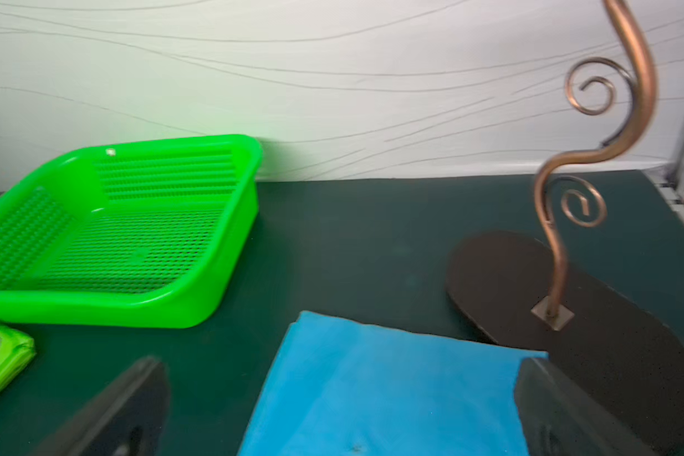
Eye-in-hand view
Prompt: you're the gripper. is the fabric @ column 386, row 426 less than 47 cm from your fingertips? Return JSON.
Response: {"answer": true}

